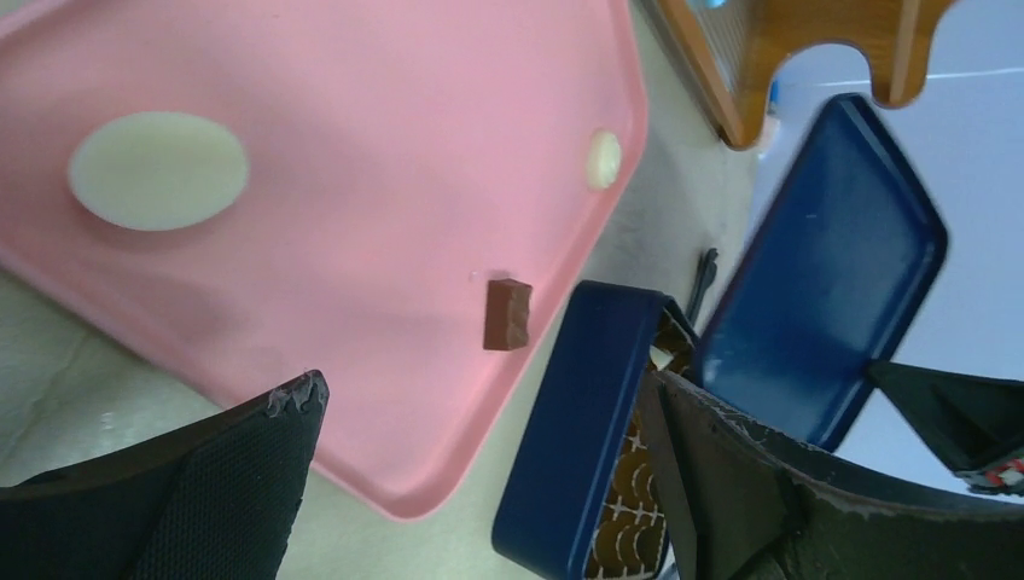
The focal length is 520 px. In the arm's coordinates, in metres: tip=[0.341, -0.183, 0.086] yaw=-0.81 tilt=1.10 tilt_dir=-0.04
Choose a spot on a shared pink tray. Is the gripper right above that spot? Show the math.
Shared pink tray: pixel (414, 109)
Where the gripper would land: (332, 343)
Gap right in the picture ≈ 0.039 m
Gap up in the picture ≈ 0.087 m
Picture right, in the arm's axes = (cos(yaw), sin(yaw)) = (cos(-0.81), sin(-0.81)) = (0.689, -0.724)
Picture up, in the arm's axes = (-sin(yaw), cos(yaw)) = (0.724, 0.689)
Move = gap right × picture right + gap up × picture up = 0.039 × (0.689, -0.724) + 0.087 × (0.724, 0.689) = (0.090, 0.032) m
Target = tip + move = (0.341, -0.183) + (0.090, 0.032) = (0.431, -0.151) m
Distance to move = √(0.090² + 0.032²) = 0.096 m
Lined up (within 0.02 m)? 0.096 ≥ 0.02, so no
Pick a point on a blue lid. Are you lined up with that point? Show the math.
Blue lid: pixel (844, 256)
Where the gripper would land: (332, 343)
Gap right in the picture ≈ 0.261 m
Gap up in the picture ≈ 0.022 m
Picture right, in the arm's axes = (cos(yaw), sin(yaw)) = (cos(-0.81), sin(-0.81)) = (0.689, -0.724)
Picture up, in the arm's axes = (-sin(yaw), cos(yaw)) = (0.724, 0.689)
Move = gap right × picture right + gap up × picture up = 0.261 × (0.689, -0.724) + 0.022 × (0.724, 0.689) = (0.196, -0.174) m
Target = tip + move = (0.341, -0.183) + (0.196, -0.174) = (0.537, -0.357) m
Distance to move = √(0.196² + (-0.174)²) = 0.262 m
Lined up (within 0.02 m)? 0.262 ≥ 0.02, so no
